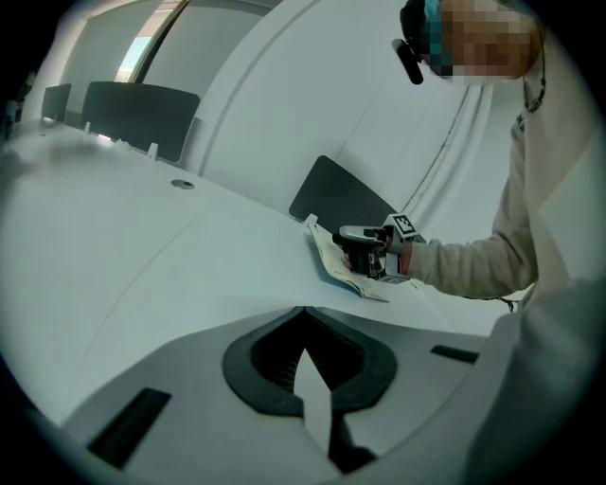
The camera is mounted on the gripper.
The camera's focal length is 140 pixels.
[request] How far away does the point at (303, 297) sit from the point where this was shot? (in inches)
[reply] 10.1 inches
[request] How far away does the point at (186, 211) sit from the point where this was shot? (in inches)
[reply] 10.3 inches
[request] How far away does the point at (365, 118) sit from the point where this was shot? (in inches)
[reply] 18.6 inches
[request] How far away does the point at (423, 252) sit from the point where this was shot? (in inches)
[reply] 10.1 inches
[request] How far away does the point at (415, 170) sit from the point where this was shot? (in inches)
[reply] 24.6 inches
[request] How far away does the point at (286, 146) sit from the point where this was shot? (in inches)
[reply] 19.5 inches
